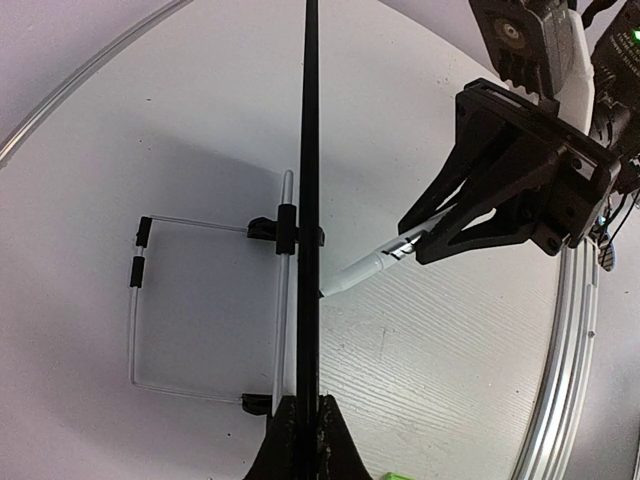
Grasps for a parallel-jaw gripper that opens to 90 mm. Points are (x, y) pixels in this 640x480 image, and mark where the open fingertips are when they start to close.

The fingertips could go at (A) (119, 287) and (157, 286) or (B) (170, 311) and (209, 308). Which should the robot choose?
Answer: A

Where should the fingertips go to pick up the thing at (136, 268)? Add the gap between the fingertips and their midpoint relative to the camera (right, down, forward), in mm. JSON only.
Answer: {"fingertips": [[123, 272], [155, 276]], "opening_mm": 32, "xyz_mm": [-156, 37, 280]}

